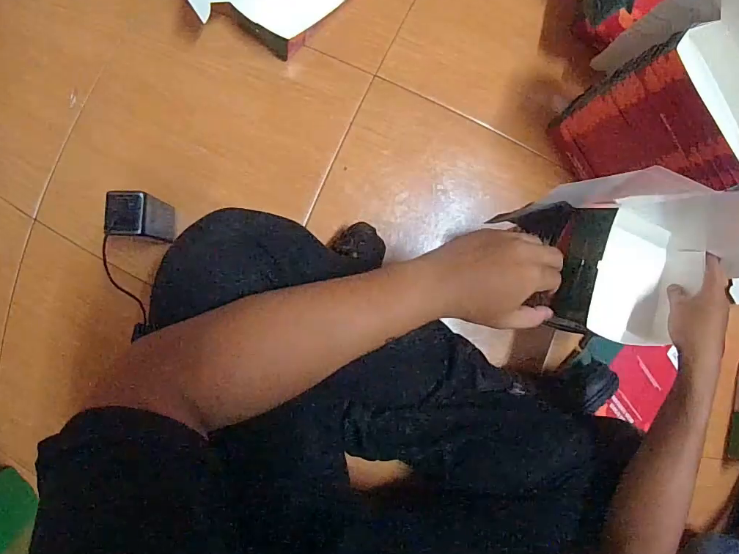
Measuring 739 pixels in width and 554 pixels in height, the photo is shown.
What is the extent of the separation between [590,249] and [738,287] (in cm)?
66.3

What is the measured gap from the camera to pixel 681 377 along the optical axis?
0.375 metres

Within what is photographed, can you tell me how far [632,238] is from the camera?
479 mm

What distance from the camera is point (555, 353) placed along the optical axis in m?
0.669

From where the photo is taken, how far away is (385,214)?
2.011 feet

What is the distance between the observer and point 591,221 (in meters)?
0.386

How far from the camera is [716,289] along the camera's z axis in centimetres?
37.9

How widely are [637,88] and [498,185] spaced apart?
0.818 feet

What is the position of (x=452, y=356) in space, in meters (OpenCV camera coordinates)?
(0.097, 0.095, 0.526)

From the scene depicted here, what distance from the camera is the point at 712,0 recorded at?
0.323 meters

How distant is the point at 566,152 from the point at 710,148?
259 millimetres

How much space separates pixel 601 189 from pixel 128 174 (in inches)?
23.09

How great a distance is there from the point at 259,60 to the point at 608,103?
1.589 feet

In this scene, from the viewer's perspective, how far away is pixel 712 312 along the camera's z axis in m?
0.369

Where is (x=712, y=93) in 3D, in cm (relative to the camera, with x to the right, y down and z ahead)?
(43.0, -22.4, 41.2)

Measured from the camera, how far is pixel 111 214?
439mm

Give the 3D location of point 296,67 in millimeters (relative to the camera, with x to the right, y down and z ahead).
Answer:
(-113, -295, 593)
